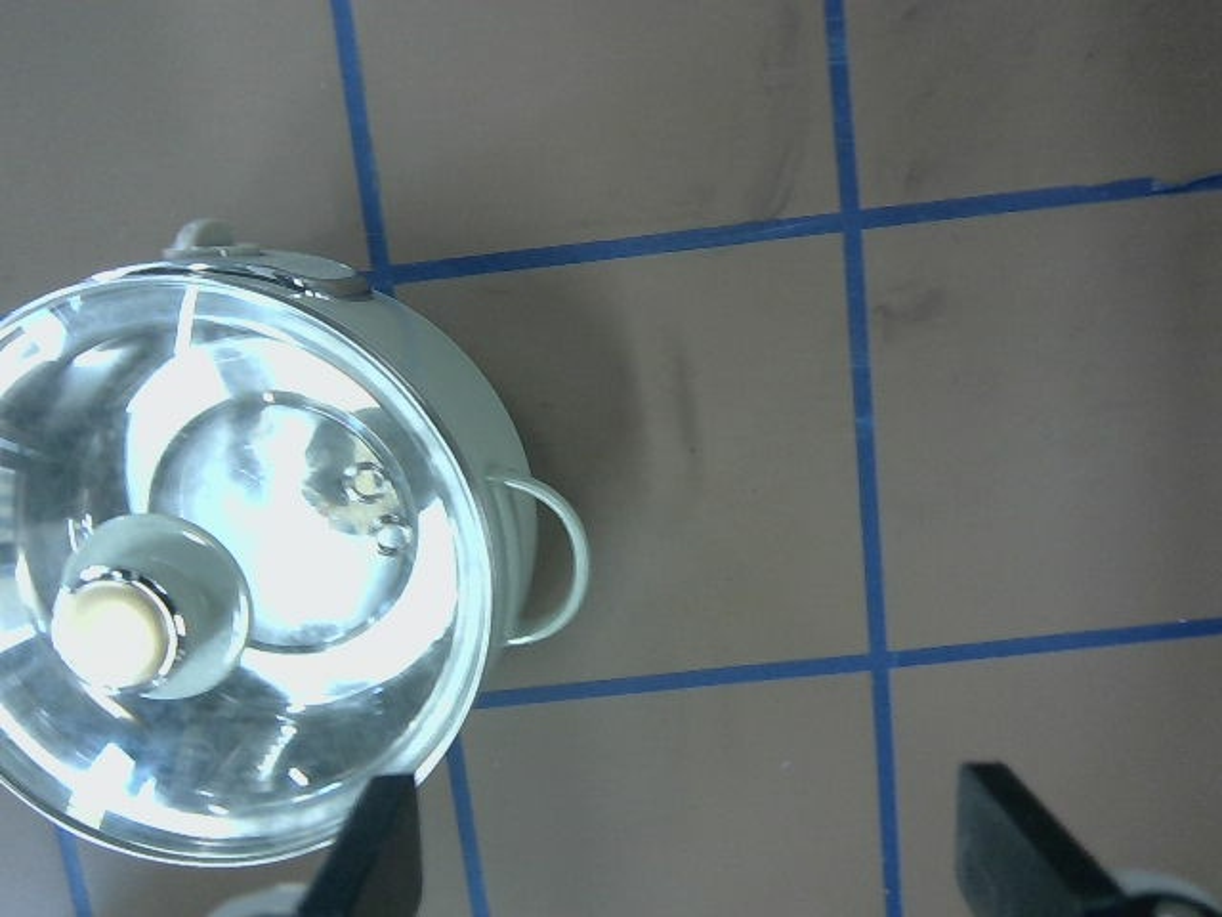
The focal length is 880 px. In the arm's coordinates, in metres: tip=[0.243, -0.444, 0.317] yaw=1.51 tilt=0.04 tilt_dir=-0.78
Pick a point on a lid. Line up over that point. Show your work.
Lid: at (172, 654)
Spot straight below the gripper: (656, 493)
Error right in the image ≈ -0.164 m
Error up in the image ≈ -0.021 m
Image right, in the arm's axes = (cos(yaw), sin(yaw)) = (cos(1.51), sin(1.51)) = (0.061, 0.998)
Image up, in the arm's axes = (-sin(yaw), cos(yaw)) = (-0.998, 0.061)
Move = error right · image right + error up · image up = -0.164 · (0.061, 0.998) + (-0.021) · (-0.998, 0.061) = (0.011, -0.165) m
Target = tip + move = (0.243, -0.444) + (0.011, -0.165) = (0.254, -0.609) m
Distance to move = √(0.011² + (-0.165)²) = 0.165 m
Lined up before the move (within 0.02 m)? 0.165 ≥ 0.02, so no
